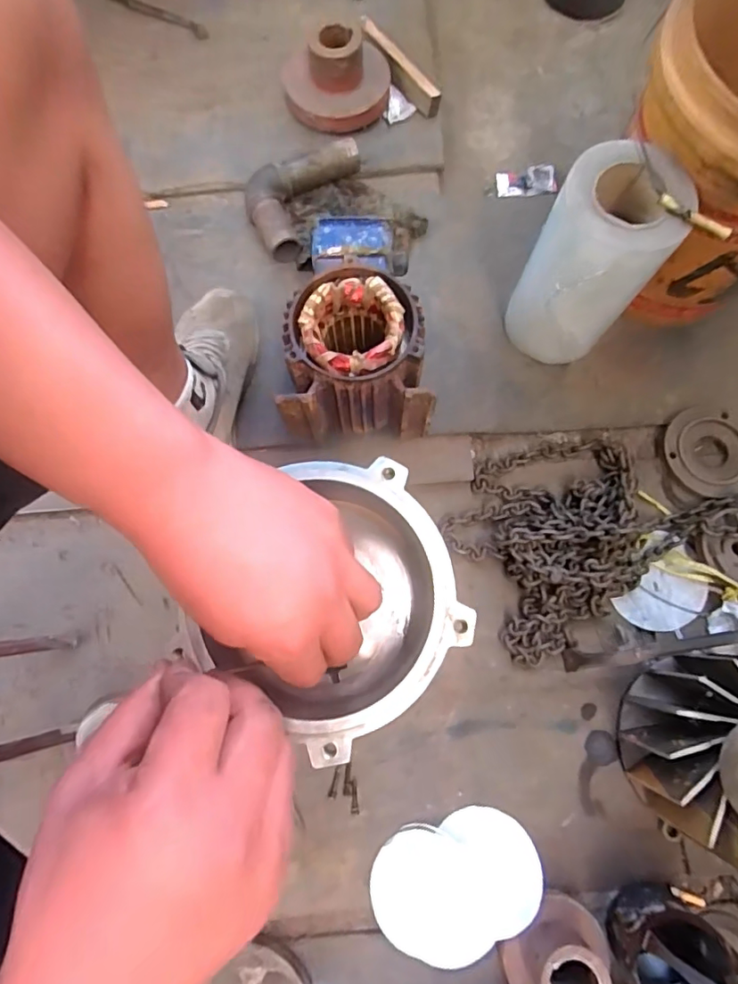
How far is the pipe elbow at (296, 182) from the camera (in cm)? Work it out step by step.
Edge pixels: (245, 209), (359, 169)
True size ≈ 18.2 cm
Apparent size = √((359 − 245)² + (209 − 169)²) = 121 px
Focal length ≈ 530 px
Depth = focal length × true size / apparent size = 530 × 18.2 / 121 = 79.7 cm
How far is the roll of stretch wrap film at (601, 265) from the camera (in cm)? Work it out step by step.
Edge pixels: (665, 154), (517, 349)
True size ≈ 31.1 cm
Apparent size = √((665 − 517)² + (349 − 154)²) = 245 px
Depth = focal length × true size / apparent size = 530 × 31.1 / 245 = 67.3 cm
